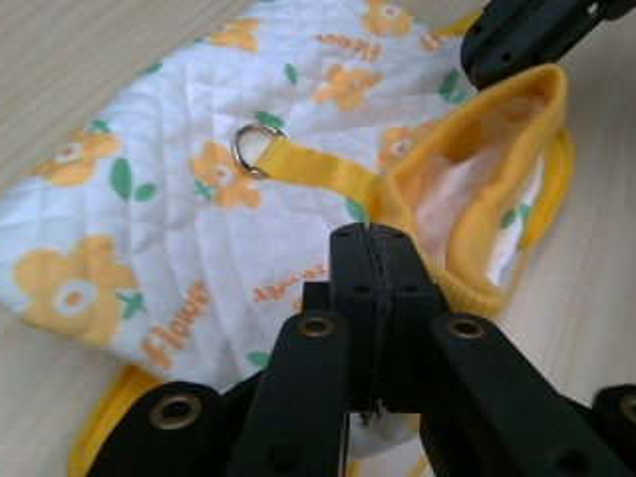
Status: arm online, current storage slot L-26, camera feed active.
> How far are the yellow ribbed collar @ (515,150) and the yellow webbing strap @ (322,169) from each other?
6.9 centimeters
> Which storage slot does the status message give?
The status message gives storage slot L-26.
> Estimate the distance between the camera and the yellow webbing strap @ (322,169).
16.1 centimeters
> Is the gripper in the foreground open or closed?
It looks closed.
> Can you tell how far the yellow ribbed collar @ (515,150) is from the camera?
11.5 centimeters
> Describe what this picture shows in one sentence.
A black gripper is over a white quilted fabric item with orange flowers and yellow ribbed trim, lying on a light wood-look surface, with part of another black device at the top right.
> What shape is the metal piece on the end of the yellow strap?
It is a ring shaped roughly like a letter D.
